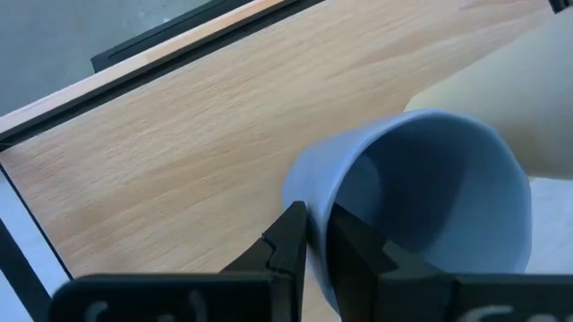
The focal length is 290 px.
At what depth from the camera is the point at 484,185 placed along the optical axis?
11.9cm

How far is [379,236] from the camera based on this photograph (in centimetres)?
7.7

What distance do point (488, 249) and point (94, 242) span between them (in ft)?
0.67

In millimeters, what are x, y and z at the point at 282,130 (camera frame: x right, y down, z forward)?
(-5, -24, 195)

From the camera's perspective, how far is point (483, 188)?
121 mm

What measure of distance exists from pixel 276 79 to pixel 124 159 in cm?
10.9

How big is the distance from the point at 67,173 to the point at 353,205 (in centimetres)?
17.0

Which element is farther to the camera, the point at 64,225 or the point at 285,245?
the point at 64,225

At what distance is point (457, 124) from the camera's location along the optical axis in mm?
106

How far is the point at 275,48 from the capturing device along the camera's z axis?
0.20m

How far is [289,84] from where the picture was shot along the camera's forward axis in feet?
0.65

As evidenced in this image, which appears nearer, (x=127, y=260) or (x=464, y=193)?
(x=464, y=193)

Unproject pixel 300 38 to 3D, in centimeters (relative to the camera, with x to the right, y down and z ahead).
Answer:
(0.8, -8.8, 20.0)

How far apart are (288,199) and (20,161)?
156mm

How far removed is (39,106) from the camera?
0.17m

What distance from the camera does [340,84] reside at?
203mm

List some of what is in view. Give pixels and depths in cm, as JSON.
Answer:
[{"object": "lavender mug", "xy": [421, 192], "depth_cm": 15.0}, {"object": "shelf board", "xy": [179, 152], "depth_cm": 18.2}, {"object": "beige cup", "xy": [527, 98], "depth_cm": 11.0}]

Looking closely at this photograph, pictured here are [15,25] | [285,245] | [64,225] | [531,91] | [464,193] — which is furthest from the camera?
[15,25]
